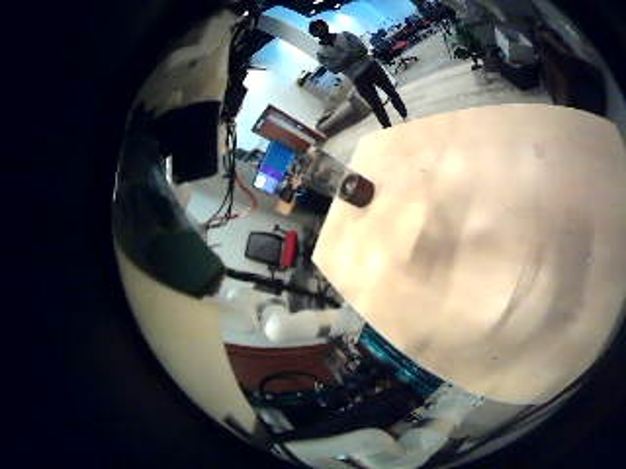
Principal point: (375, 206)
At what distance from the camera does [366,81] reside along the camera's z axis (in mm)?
1220

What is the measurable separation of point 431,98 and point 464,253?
214.4 cm

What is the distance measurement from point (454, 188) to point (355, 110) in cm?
297.4

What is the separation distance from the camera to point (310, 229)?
2.618 m

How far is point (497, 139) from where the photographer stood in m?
0.295

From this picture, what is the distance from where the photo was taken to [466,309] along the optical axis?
0.231 meters

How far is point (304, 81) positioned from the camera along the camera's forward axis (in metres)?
2.917

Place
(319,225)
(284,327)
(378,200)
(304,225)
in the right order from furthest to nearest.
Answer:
(304,225) > (319,225) > (378,200) > (284,327)

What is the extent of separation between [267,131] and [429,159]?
4264 mm

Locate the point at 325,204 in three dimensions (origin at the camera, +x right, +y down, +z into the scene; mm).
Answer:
(-815, -39, 2322)

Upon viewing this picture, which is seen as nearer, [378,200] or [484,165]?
[484,165]

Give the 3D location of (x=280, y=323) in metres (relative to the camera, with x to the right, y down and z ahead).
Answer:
(-0.259, 0.319, 0.283)

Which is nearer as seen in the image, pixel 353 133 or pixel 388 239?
pixel 388 239

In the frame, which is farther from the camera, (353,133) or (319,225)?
(353,133)

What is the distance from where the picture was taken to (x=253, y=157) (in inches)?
94.48

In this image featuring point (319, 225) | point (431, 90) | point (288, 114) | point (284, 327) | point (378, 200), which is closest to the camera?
point (284, 327)

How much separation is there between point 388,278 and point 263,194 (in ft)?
9.853

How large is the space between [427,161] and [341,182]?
284 mm

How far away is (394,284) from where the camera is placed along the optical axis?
36.9 centimetres

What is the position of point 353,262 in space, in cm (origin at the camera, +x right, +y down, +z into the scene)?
(-8.1, 20.4, 50.6)

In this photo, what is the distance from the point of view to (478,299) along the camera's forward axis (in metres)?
0.224

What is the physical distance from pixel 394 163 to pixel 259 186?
6.620ft

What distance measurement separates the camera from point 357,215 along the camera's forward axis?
58.7 cm
